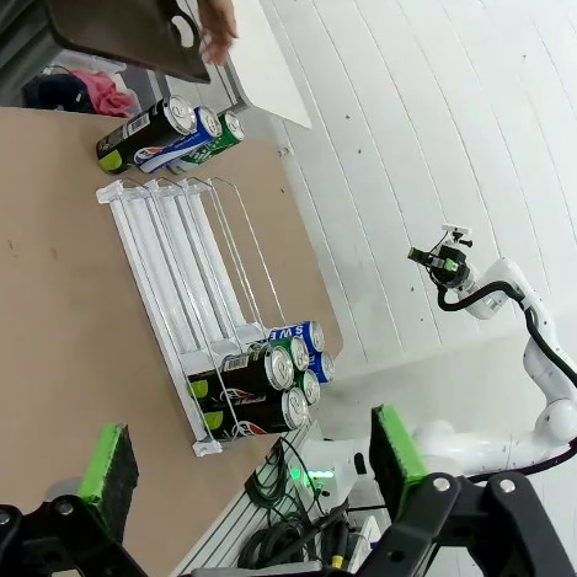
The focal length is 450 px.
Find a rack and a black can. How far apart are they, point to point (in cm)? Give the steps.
Rack: pixel (201, 325), depth ≈ 65.6 cm
Black can: pixel (278, 411), depth ≈ 52.6 cm
Offset in the image plane ≈ 14.5 cm
Depth offset = 65.6 - 52.6 = 13.0 cm
Distance = √(offset in the image plane² + depth offset²) = √(14.5² + 13.0²) = 19.5 cm
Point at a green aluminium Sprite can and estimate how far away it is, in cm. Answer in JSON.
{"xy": [294, 343], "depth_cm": 60.4}
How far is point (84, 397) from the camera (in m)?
0.45
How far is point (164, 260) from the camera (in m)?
0.62
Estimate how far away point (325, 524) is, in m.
1.06
